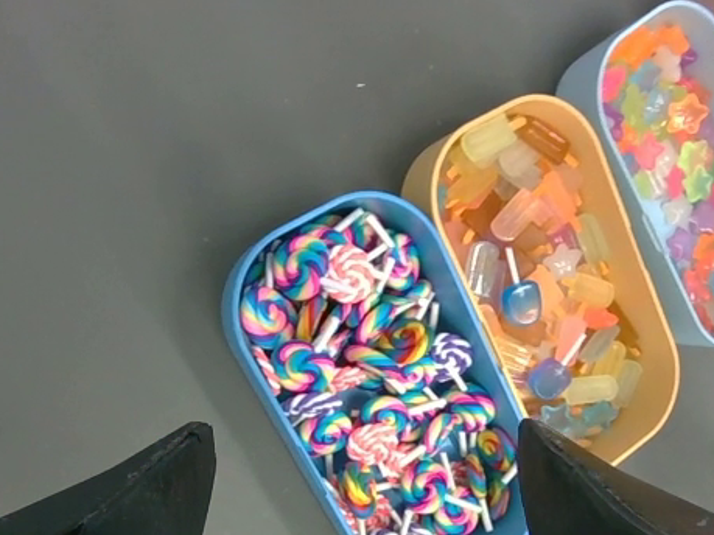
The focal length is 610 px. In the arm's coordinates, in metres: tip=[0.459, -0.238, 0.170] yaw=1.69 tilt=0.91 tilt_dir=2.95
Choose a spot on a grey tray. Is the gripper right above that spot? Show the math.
Grey tray: at (585, 78)
Going straight down, the gripper lands at: (270, 400)
Error right in the image ≈ 0.164 m
Error up in the image ≈ 0.158 m
Image right, in the arm's axes = (cos(yaw), sin(yaw)) = (cos(1.69), sin(1.69)) = (-0.119, 0.993)
Image up, in the arm's axes = (-sin(yaw), cos(yaw)) = (-0.993, -0.119)
Move = error right * image right + error up * image up = 0.164 * (-0.119, 0.993) + 0.158 * (-0.993, -0.119) = (-0.176, 0.144) m
Goal = tip + move = (0.459, -0.238) + (-0.176, 0.144) = (0.283, -0.094) m
Length of the move = sqrt((-0.176)^2 + 0.144^2) = 0.227 m
Lined up (within 0.02 m)? 0.227 >= 0.02, so no
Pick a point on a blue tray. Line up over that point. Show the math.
Blue tray: at (243, 319)
Going straight down, the gripper lands at: (270, 400)
Error right in the image ≈ -0.011 m
Error up in the image ≈ 0.033 m
Image right, in the arm's axes = (cos(yaw), sin(yaw)) = (cos(1.69), sin(1.69)) = (-0.119, 0.993)
Image up, in the arm's axes = (-sin(yaw), cos(yaw)) = (-0.993, -0.119)
Move = error right * image right + error up * image up = -0.011 * (-0.119, 0.993) + 0.033 * (-0.993, -0.119) = (-0.031, -0.015) m
Goal = tip + move = (0.459, -0.238) + (-0.031, -0.015) = (0.428, -0.253) m
Length of the move = sqrt((-0.031)^2 + (-0.015)^2) = 0.034 m
Already lined up (within 0.02 m)? 0.034 >= 0.02, so no
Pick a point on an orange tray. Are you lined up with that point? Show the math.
Orange tray: at (437, 154)
Going straight down, the gripper lands at: (270, 400)
Error right in the image ≈ 0.076 m
Error up in the image ≈ 0.108 m
Image right, in the arm's axes = (cos(yaw), sin(yaw)) = (cos(1.69), sin(1.69)) = (-0.119, 0.993)
Image up, in the arm's axes = (-sin(yaw), cos(yaw)) = (-0.993, -0.119)
Move = error right * image right + error up * image up = 0.076 * (-0.119, 0.993) + 0.108 * (-0.993, -0.119) = (-0.116, 0.063) m
Goal = tip + move = (0.459, -0.238) + (-0.116, 0.063) = (0.343, -0.175) m
Length of the move = sqrt((-0.116)^2 + 0.063^2) = 0.132 m
Lined up (within 0.02 m)? 0.132 >= 0.02, so no
